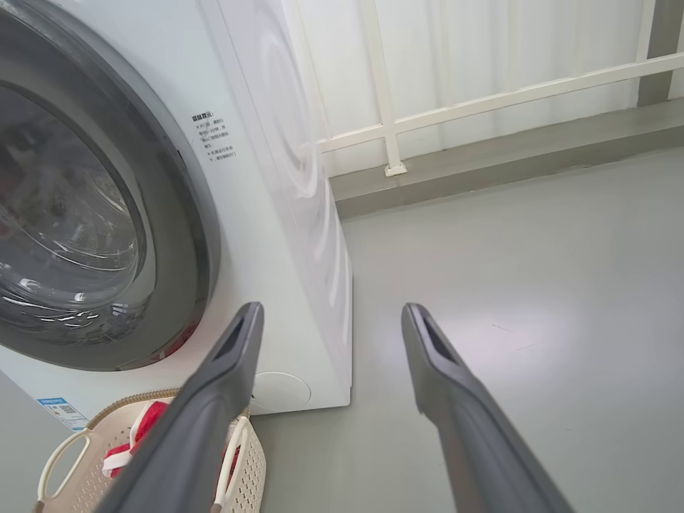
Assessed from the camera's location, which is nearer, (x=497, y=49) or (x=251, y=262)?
(x=251, y=262)

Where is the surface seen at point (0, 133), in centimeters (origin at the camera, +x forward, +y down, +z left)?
(36.9, -14.4, 39.8)

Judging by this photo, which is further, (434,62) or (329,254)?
(434,62)

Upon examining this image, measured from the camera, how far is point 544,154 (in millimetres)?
1035

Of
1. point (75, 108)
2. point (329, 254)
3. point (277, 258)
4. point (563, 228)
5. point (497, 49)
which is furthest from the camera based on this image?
point (497, 49)

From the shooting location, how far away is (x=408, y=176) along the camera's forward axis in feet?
3.688

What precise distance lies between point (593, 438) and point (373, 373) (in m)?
0.316

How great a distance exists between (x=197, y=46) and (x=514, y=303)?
2.152ft

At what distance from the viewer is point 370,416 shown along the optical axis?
1.834 ft

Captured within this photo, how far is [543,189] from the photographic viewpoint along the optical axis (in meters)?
0.984

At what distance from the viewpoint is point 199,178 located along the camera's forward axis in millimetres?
340

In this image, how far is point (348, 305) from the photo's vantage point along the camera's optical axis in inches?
27.31

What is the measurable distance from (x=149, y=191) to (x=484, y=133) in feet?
3.808

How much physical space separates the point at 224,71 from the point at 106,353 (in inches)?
15.77

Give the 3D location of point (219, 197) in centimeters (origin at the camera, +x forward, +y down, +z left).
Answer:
(36.4, -6.2, 13.1)

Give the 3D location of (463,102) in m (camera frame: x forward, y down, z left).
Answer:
(1.114, -0.479, -0.375)

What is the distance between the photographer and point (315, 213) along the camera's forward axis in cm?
54.7

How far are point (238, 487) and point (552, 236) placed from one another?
0.789 m

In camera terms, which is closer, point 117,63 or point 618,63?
point 117,63

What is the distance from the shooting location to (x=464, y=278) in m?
0.778

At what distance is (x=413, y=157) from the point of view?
1250 millimetres

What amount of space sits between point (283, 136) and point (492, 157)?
0.855 m

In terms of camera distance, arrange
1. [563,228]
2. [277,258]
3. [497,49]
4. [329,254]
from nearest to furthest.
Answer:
[277,258]
[329,254]
[563,228]
[497,49]
